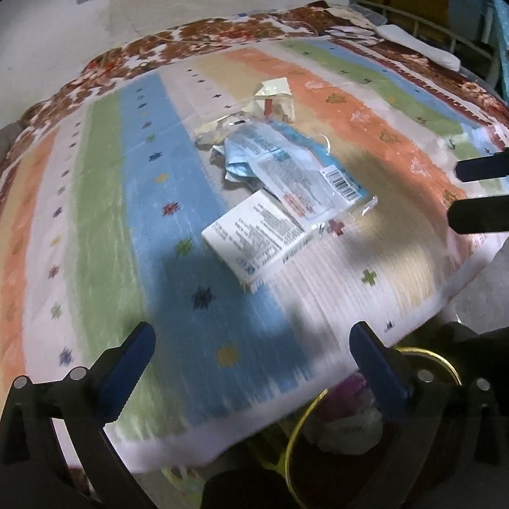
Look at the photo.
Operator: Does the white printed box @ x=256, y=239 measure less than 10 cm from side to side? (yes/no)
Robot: yes
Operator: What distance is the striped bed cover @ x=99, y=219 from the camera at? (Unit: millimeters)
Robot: 276 mm
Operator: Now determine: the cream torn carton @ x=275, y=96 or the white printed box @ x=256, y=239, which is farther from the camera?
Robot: the cream torn carton
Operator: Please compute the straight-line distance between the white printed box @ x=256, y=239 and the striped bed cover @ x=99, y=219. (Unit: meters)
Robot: 0.225 m
